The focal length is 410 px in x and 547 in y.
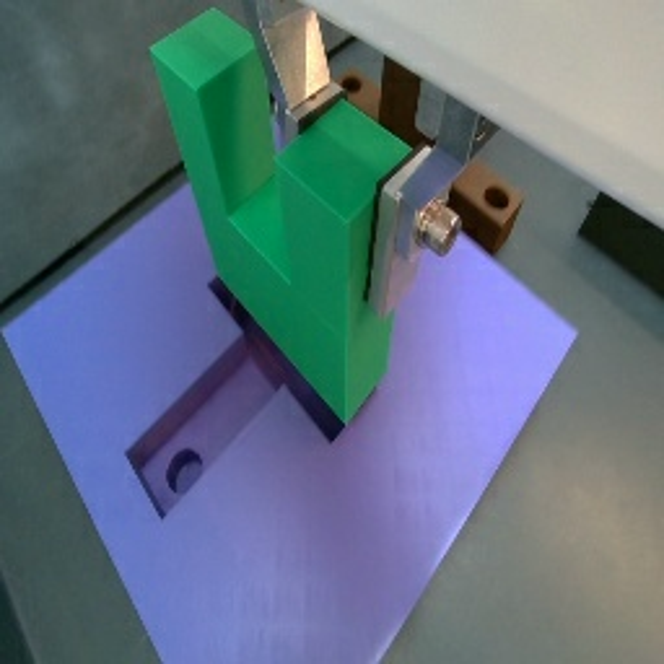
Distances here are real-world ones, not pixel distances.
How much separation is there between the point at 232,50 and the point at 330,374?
10.2cm

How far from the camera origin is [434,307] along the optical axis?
0.757 feet

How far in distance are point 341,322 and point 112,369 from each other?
14.1 cm

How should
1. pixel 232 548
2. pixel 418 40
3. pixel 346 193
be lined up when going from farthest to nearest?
pixel 232 548
pixel 346 193
pixel 418 40

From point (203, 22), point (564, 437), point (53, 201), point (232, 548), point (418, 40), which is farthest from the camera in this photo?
point (53, 201)

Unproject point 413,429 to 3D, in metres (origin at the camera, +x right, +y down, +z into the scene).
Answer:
(0.044, 0.035, 0.202)

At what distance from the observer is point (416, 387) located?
0.211 meters

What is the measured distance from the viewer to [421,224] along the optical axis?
112 mm

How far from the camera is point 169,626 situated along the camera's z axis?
6.56 inches

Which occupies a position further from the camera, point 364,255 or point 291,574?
point 291,574

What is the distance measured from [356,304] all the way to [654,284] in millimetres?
282

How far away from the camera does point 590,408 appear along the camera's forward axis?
0.263 m

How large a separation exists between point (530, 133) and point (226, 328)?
0.605ft

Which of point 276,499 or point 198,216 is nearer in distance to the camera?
point 276,499

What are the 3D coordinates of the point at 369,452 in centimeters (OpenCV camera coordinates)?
(2.2, 4.3, 19.7)

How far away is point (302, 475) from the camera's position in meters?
0.192

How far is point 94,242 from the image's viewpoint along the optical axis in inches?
12.78

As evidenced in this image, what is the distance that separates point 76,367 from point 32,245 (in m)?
0.135

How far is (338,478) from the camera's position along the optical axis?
192mm

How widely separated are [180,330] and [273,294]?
75 millimetres

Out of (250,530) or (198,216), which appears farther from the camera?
(198,216)

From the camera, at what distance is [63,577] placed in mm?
224

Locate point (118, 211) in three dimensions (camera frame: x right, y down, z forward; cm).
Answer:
(-17.2, -7.8, 33.8)
